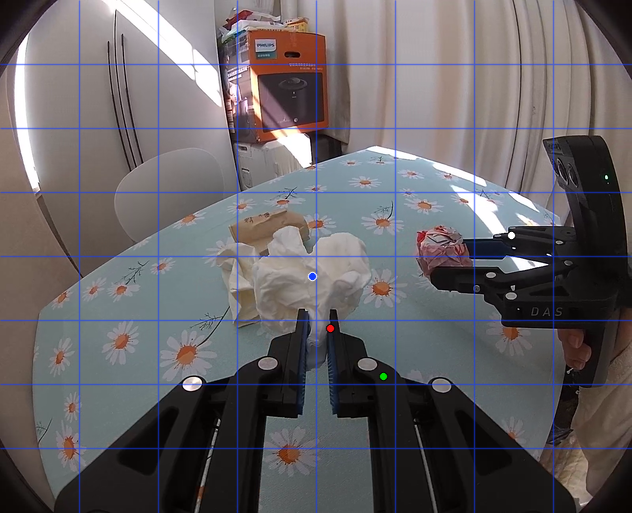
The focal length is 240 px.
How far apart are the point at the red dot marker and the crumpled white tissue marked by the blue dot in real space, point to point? 3.0 centimetres
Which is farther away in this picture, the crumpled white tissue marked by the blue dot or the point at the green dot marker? the crumpled white tissue marked by the blue dot
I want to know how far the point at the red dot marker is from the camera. 10.7 centimetres
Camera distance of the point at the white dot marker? 16.0 centimetres
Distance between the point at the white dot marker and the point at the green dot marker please 18.2 centimetres
